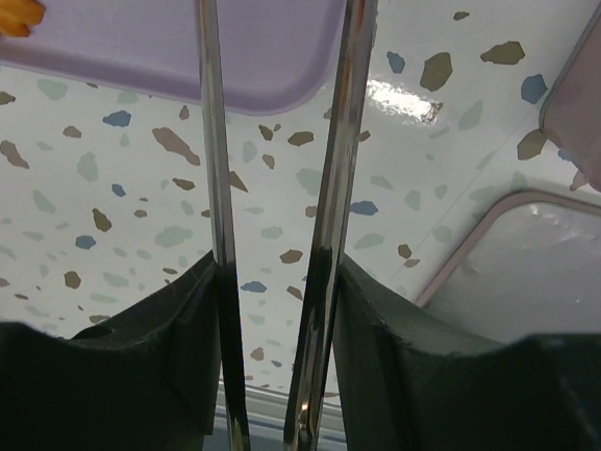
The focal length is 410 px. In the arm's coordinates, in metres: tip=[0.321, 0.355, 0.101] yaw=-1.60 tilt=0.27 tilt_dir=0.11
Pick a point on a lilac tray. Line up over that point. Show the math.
Lilac tray: pixel (117, 28)
Spot straight below the gripper: (285, 144)
Gap right in the picture ≈ -0.078 m
Gap up in the picture ≈ 0.062 m
Picture right, in the arm's axes = (cos(yaw), sin(yaw)) = (cos(-1.60), sin(-1.60)) = (-0.029, -1.000)
Picture up, in the arm's axes = (-sin(yaw), cos(yaw)) = (1.000, -0.029)
Move = gap right × picture right + gap up × picture up = -0.078 × (-0.029, -1.000) + 0.062 × (1.000, -0.029) = (0.064, 0.076) m
Target = tip + move = (0.321, 0.355) + (0.064, 0.076) = (0.385, 0.431) m
Length of the move = √(0.064² + 0.076²) = 0.099 m
Lined up to begin with (within 0.02 m)? 0.099 ≥ 0.02, so no
